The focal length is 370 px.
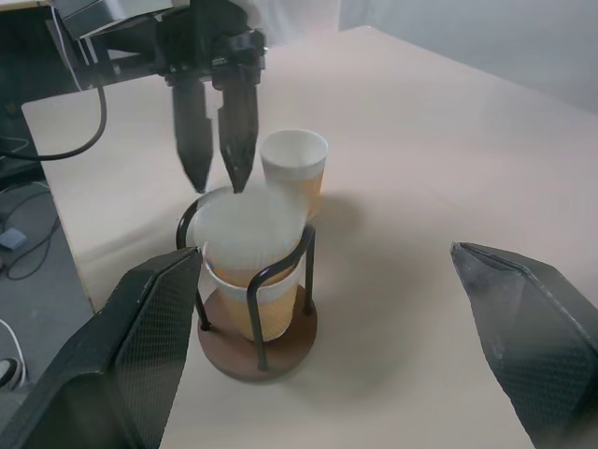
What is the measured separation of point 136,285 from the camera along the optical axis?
0.072 m

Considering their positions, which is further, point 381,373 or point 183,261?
point 381,373

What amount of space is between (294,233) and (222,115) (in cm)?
8.3

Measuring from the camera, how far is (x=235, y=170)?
233 mm

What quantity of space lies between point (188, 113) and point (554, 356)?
0.222m

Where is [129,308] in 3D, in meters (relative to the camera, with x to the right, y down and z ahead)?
(-0.030, 0.015, 0.067)

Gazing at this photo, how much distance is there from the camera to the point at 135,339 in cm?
6.3

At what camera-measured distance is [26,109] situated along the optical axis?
0.573m

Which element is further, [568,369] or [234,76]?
[234,76]

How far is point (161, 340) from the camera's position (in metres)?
0.073

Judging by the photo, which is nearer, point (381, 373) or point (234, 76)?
point (234, 76)

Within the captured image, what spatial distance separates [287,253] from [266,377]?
0.373 ft

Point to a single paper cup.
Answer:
[293,163]

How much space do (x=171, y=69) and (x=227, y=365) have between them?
20.8 cm

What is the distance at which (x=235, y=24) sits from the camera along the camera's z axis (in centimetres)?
19.9

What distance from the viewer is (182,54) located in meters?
0.201

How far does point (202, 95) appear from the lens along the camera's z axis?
0.747 ft

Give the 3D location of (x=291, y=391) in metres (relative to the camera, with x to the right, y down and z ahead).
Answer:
(-0.002, 0.123, 0.271)
